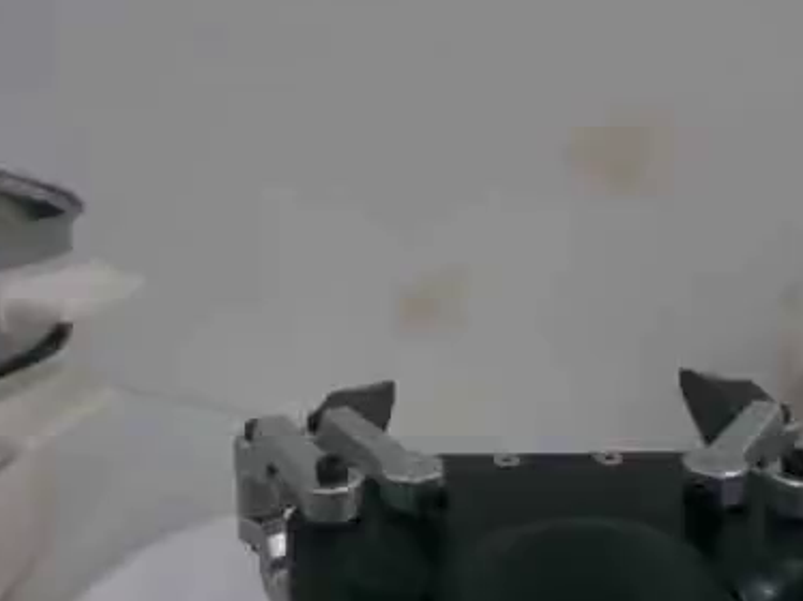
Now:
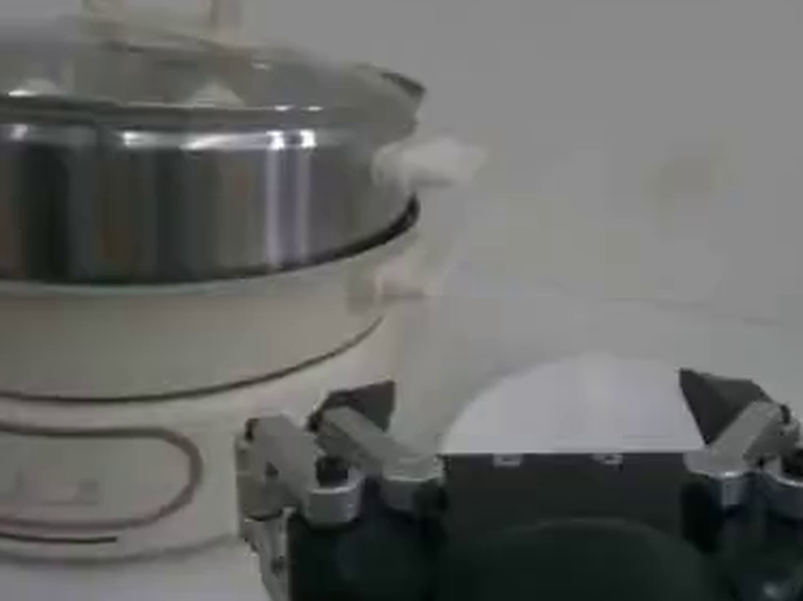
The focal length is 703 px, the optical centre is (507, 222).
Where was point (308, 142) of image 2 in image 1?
out of view
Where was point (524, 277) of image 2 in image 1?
[257, 411]
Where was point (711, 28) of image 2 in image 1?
[450, 164]
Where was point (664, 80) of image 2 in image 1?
[405, 210]
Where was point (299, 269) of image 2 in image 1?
out of view
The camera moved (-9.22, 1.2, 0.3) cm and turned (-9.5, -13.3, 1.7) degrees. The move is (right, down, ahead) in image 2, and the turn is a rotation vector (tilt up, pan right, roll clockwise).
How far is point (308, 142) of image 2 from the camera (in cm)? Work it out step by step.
Same point in image 1: out of view, so can't triangulate
Depth by eye ≈ 30.3 cm
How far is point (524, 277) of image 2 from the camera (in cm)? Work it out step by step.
Same point in image 1: (257, 411)
Lens distortion: small
Corrected for the turn = (257, 411) rotated by (9.5, 13.3, -1.7) degrees = (438, 288)
Disparity in x = 438 - 524 = -86 px
Pixels from centre = 438 - 507 = -69 px
Depth = (focal length * move right - pixels from centre * move ahead) / disparity = (703 * (-9.22) - (-69) * 0.3) / (-86) = (-6481.66 - (-20.7)) / (-86) = -6460.96 / (-86) = 75.1 cm
